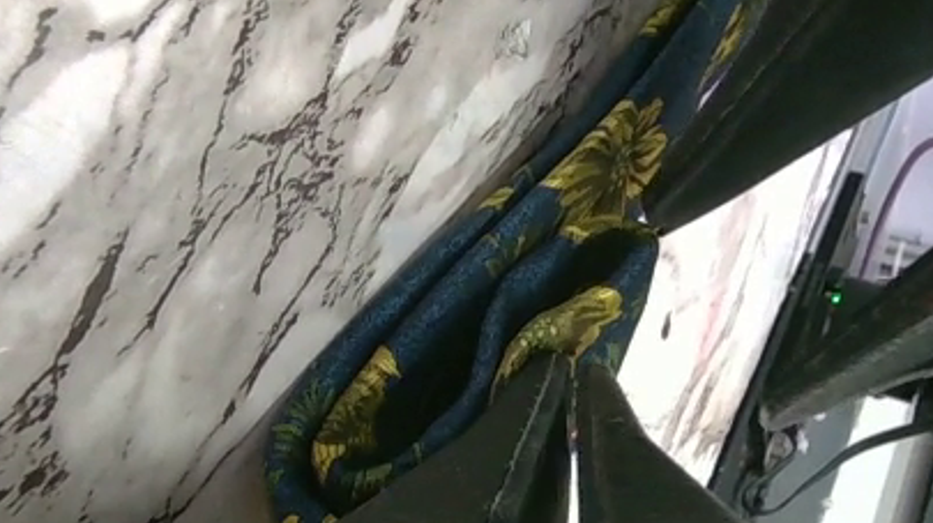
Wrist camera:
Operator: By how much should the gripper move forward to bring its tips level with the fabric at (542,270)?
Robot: approx. 2.0 centimeters
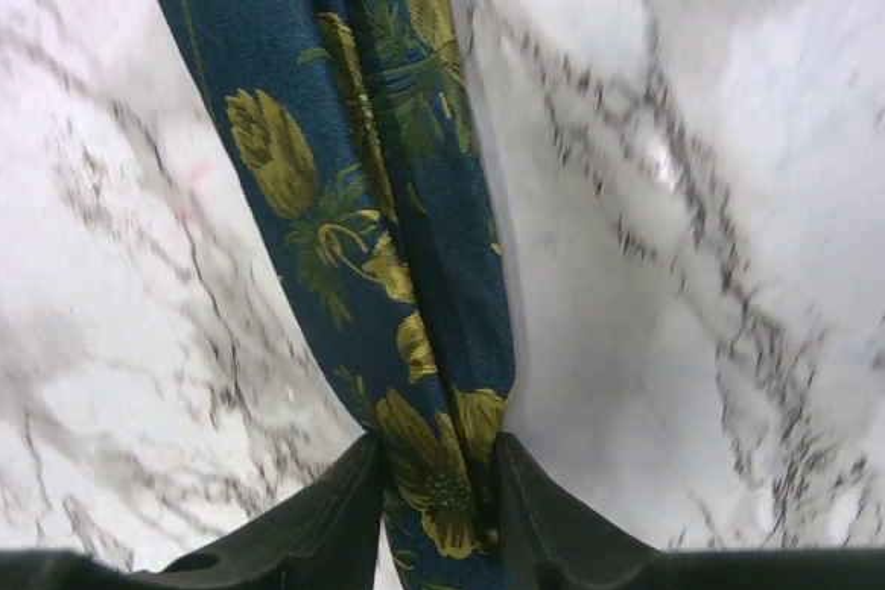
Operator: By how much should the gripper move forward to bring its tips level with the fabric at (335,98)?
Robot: approx. 2.1 centimeters
